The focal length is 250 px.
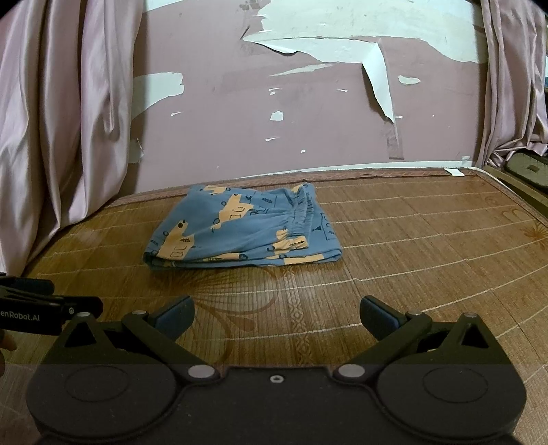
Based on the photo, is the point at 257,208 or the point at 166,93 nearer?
the point at 257,208

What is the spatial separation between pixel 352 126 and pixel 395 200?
0.741 ft

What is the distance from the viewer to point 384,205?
0.39 metres

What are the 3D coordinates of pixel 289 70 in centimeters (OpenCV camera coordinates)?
(2.3, -34.6, 45.6)

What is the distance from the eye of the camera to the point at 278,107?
1.625ft

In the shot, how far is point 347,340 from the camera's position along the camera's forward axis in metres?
0.19

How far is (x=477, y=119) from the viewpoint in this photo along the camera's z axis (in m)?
0.52

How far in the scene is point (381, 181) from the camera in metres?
0.47

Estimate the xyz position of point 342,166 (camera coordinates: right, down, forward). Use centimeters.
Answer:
(14.9, -16.1, 56.9)

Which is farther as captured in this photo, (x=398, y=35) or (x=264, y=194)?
(x=398, y=35)

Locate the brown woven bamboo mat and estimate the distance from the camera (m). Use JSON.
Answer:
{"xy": [411, 257], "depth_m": 0.276}

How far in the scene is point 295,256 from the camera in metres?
0.28

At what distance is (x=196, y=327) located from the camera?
213mm

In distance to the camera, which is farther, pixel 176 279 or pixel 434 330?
pixel 176 279

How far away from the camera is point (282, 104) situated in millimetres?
493

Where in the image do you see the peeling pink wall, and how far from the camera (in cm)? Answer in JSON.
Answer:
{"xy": [308, 120], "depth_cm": 51.4}

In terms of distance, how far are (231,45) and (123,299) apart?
506 millimetres

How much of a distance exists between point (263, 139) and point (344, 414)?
1.793 ft

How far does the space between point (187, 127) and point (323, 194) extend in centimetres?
32.7
